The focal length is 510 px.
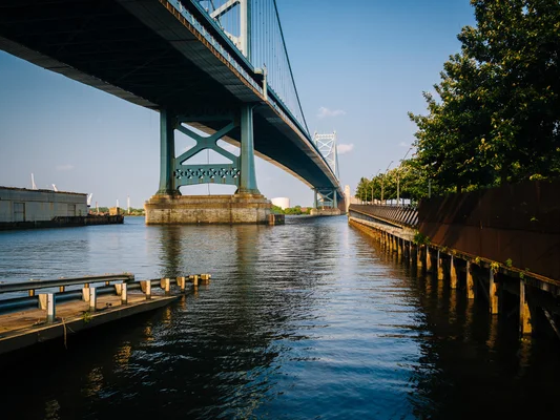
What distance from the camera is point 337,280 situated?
20.7 meters

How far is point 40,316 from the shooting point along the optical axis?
10.5 meters

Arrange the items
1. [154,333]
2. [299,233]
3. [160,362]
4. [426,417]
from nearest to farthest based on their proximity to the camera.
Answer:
[426,417], [160,362], [154,333], [299,233]

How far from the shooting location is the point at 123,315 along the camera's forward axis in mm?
12222

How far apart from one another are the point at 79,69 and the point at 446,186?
154ft

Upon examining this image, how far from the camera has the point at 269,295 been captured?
17040mm

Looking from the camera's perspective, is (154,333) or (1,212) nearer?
(154,333)

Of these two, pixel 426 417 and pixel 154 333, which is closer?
pixel 426 417

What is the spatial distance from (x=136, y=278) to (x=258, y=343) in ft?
40.5

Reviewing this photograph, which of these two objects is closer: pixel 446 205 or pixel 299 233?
pixel 446 205

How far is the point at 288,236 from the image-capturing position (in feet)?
170

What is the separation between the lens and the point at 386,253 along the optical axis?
34.1 metres

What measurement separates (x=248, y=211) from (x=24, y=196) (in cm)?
3448

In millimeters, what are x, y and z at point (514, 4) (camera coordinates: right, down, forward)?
(9246, -8105, 20155)

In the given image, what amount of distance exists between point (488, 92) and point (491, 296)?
1039 cm

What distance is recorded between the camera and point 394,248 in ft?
117

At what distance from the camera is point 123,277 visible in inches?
577

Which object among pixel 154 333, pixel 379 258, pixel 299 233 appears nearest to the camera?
pixel 154 333

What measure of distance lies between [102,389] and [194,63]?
165 feet

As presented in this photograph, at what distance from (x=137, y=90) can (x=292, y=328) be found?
67114mm

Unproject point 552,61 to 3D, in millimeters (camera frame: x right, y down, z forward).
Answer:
(9251, -5054, 17342)

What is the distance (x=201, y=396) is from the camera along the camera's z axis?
26.0 feet

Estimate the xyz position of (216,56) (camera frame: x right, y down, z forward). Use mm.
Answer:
(-6460, -15782, 52902)
